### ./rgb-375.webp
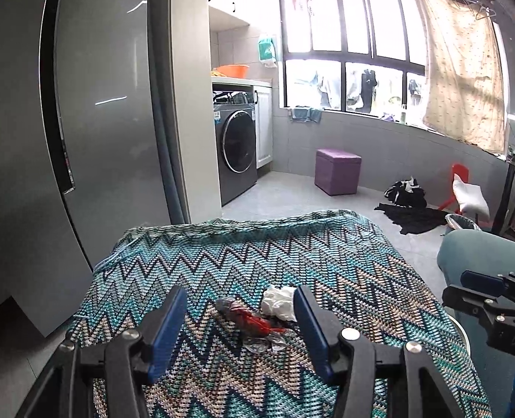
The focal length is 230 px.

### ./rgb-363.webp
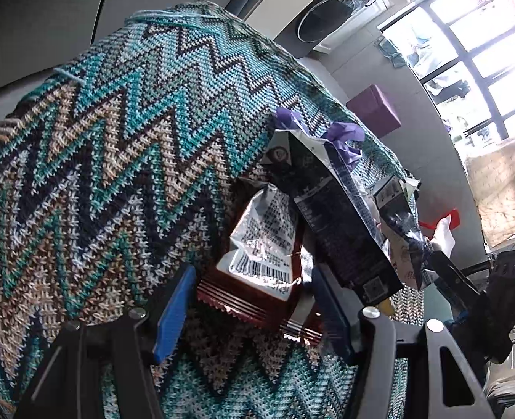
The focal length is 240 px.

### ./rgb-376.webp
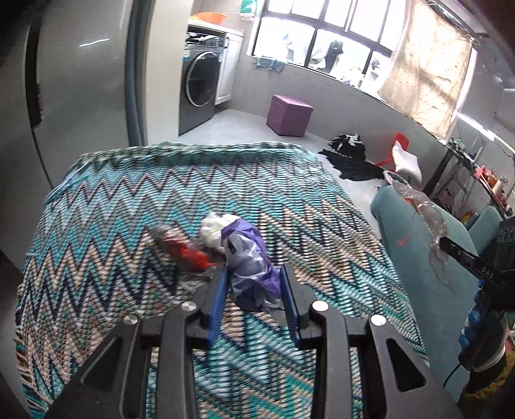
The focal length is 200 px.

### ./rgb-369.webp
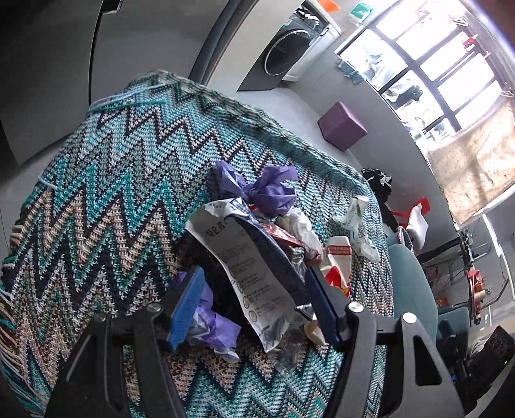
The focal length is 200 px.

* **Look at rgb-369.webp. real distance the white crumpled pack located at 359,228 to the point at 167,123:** 12.2 inches.
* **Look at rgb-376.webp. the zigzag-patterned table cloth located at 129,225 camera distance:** 9.3 inches.
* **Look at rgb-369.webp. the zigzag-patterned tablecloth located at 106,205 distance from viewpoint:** 5.6 inches.
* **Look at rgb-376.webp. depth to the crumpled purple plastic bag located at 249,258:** 4.4 inches.
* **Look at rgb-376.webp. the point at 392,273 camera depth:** 10.6 inches.
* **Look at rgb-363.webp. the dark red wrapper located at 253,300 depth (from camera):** 4.2 inches.
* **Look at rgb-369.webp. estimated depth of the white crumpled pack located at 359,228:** 10.8 inches.
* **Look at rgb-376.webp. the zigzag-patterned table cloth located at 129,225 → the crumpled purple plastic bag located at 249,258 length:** 8.4 inches.
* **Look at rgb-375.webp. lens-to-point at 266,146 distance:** 88.4 inches.
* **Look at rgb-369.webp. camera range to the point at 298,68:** 60.2 inches.
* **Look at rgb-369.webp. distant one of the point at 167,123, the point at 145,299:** The point at 167,123.
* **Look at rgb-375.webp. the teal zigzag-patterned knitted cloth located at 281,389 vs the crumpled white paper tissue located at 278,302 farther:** The crumpled white paper tissue.
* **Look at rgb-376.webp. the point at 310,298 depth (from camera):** 3.4 inches.
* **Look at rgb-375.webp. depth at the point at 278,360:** 9.0 inches.
